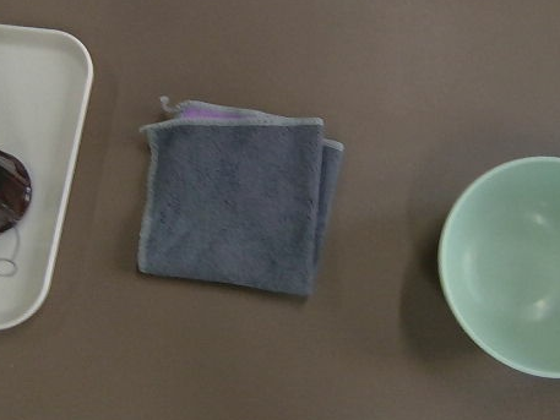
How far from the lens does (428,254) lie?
40.4cm

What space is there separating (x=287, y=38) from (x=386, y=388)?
0.871ft

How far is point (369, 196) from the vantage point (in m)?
0.41

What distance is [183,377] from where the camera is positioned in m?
0.40

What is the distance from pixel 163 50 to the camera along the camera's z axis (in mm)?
432

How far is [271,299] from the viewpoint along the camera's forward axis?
1.316ft

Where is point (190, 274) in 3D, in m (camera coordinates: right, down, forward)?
(-0.062, 0.045, 0.398)

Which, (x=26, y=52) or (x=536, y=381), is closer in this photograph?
(x=536, y=381)

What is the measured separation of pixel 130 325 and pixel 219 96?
0.587 feet

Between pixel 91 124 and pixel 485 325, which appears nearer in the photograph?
pixel 485 325

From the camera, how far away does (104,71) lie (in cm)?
42.9

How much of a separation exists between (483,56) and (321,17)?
0.13 metres

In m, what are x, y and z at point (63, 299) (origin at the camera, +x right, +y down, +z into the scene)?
(-0.153, 0.063, 0.405)

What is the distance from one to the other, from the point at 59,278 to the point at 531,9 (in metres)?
0.41

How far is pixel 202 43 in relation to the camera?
17.02 inches

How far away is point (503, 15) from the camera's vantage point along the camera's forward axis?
42.9 centimetres

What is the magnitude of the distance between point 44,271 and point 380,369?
246mm

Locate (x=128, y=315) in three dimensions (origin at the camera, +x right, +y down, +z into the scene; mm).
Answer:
(-107, 74, 403)

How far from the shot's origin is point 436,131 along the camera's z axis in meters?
0.42

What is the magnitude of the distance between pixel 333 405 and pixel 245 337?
0.07m
